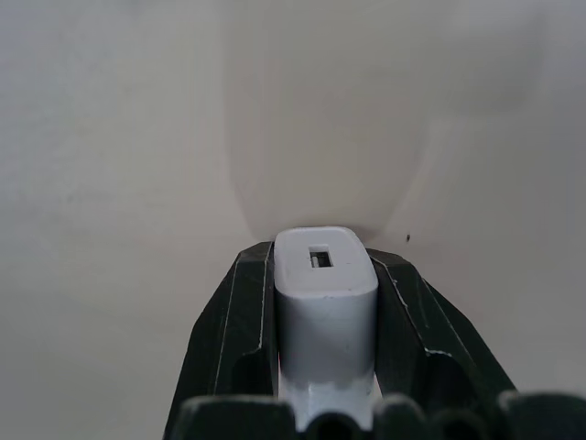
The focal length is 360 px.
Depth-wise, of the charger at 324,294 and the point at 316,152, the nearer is the charger at 324,294.
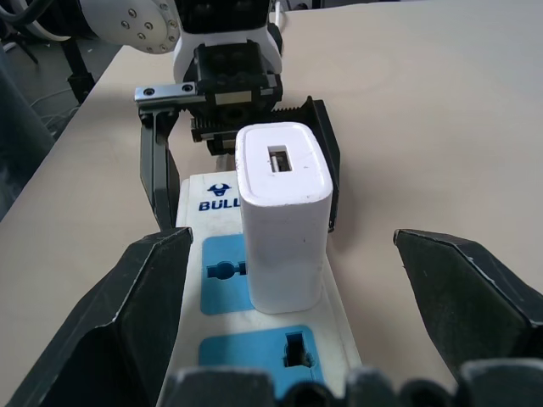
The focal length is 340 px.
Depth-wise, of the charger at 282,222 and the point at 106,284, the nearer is the point at 106,284.
